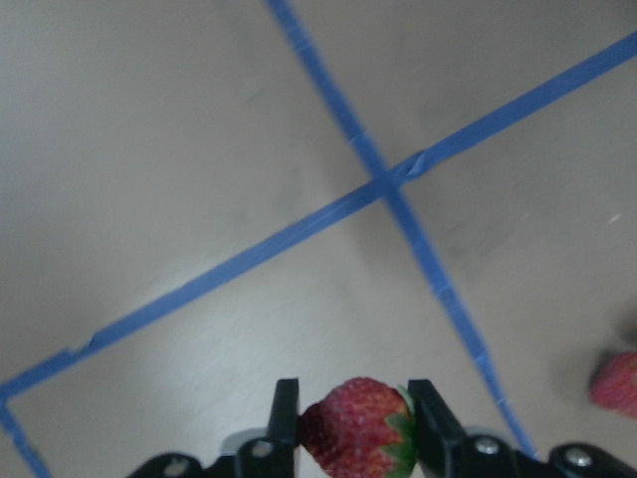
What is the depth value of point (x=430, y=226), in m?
Around 0.227 meters.

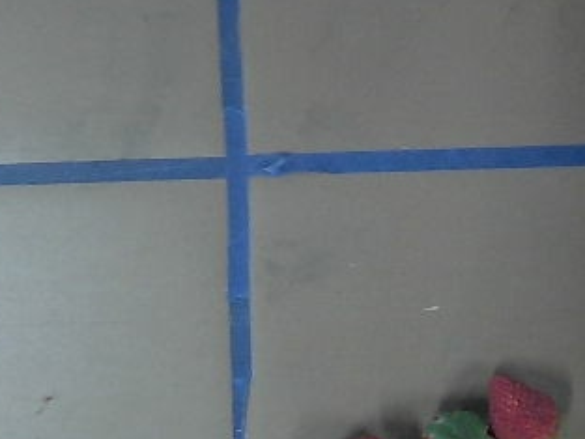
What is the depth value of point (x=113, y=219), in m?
Around 0.394 meters.

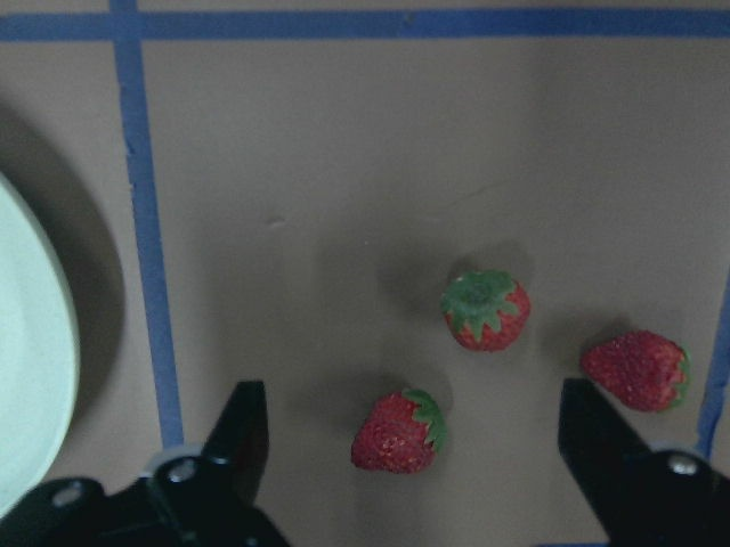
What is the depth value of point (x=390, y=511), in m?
Around 0.247 meters.

